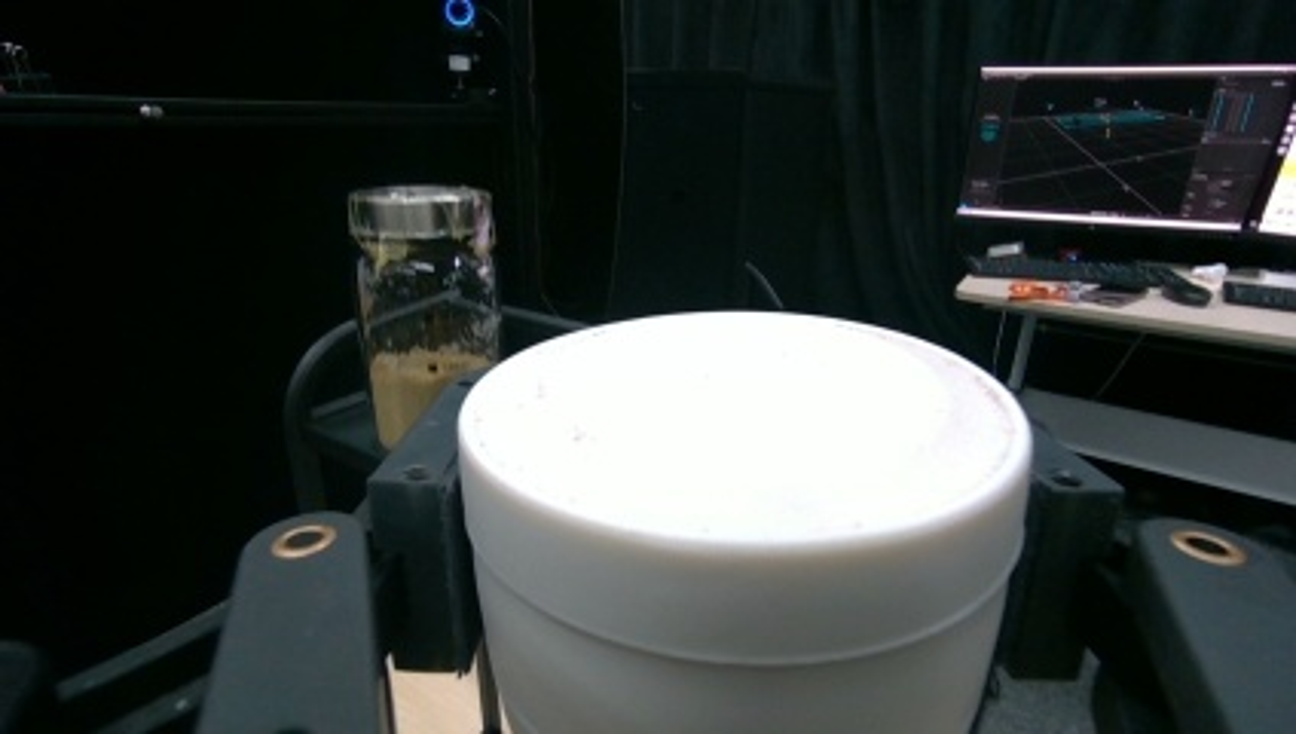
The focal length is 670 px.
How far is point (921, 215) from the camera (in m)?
1.916
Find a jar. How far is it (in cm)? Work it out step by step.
Position in the image: (420, 224)
Endpoints: (358, 320), (498, 306)
Span in pixels = sqrt((498 - 358)^2 + (320 - 306)^2) = 141 px
True span: about 5.4 cm
Depth = focal length * true span / span in pixels = 670 * 5.4 / 141 = 25.7 cm
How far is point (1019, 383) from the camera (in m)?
1.718
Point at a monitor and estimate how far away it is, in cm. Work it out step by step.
Position in the image: (1108, 145)
Endpoints: (1126, 68), (1126, 227)
Span in pixels = 227 - 68 = 159 px
True span: about 34.8 cm
Depth = focal length * true span / span in pixels = 670 * 34.8 / 159 = 146.6 cm
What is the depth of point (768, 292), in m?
1.690
